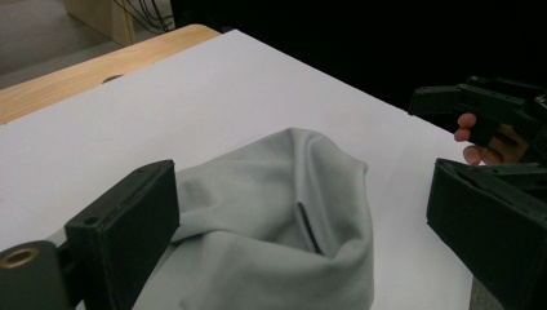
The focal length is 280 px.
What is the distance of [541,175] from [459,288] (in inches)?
6.30

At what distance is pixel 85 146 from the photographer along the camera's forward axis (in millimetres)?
310

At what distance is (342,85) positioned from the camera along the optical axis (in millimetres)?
481

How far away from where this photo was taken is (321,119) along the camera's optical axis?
410 millimetres

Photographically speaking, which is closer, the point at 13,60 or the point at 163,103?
the point at 163,103

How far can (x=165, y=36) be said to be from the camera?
1.770 ft

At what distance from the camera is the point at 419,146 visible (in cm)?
39.9

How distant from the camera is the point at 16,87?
38.0 cm

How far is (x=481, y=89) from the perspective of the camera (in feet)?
0.776

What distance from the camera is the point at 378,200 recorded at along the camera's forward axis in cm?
32.3

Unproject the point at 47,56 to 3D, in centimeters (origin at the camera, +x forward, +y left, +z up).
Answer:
(140.5, 114.7, 50.1)

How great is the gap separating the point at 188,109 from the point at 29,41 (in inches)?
66.19

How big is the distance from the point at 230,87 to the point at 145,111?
5.11 inches

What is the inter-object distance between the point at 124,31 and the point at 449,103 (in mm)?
1645

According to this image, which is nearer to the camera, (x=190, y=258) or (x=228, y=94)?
(x=190, y=258)

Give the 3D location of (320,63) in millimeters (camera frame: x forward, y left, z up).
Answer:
(883, -148, 288)

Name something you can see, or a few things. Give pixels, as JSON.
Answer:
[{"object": "grey fabric", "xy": [284, 218]}]
